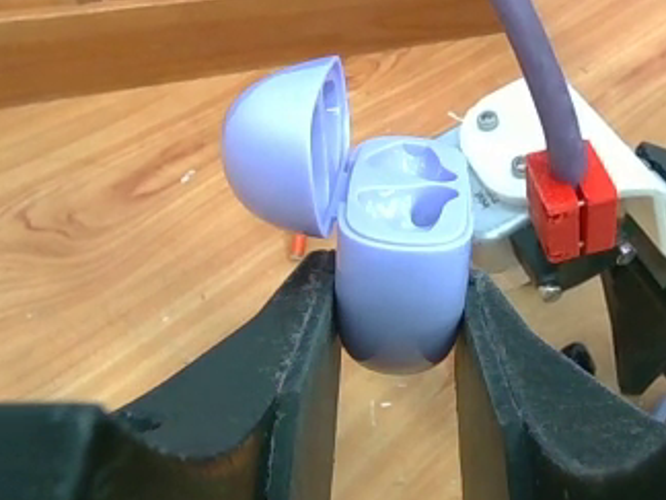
Does the camera see the spot at pixel (603, 79) from a shorter distance than the spot at pixel (582, 147)? Format: JSON
Answer:
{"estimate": false}
Does the camera see the spot at pixel (436, 313) from a shorter distance than the spot at pixel (181, 250)? Format: JSON
Answer:
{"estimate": true}
From the camera's point of view, is the spot at pixel (664, 77) or the spot at pixel (66, 219) farther away? Format: JSON
Answer:
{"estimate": "spot at pixel (664, 77)"}
At what distance from the camera does the spot at pixel (23, 180) appear in centimeters? A rough figure will do. Format: JSON
Answer:
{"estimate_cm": 36}
I'm wondering how far the spot at pixel (603, 79) is from the spot at pixel (582, 147). Measure in centimeters. A rough figure will do. Format: JSON
Answer:
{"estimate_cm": 36}
Measure how far the spot at pixel (66, 219) and the spot at pixel (181, 250) are from each other. Measure in centimeters. A rough figure will do. Format: JSON
Answer:
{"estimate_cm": 5}
